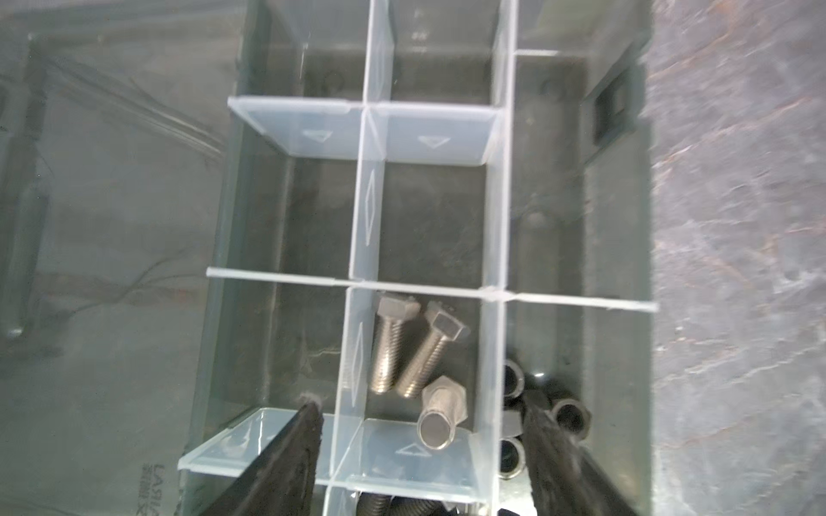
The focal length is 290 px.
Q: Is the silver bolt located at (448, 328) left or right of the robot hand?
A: right
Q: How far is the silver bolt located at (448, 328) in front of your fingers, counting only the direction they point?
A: 6 cm
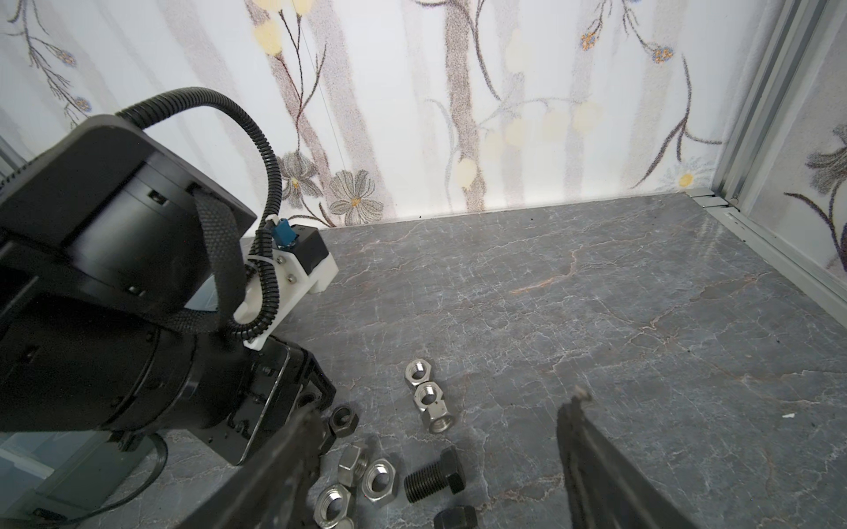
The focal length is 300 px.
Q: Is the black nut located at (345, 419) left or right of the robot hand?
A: left
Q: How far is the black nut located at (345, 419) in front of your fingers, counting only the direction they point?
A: 11 cm
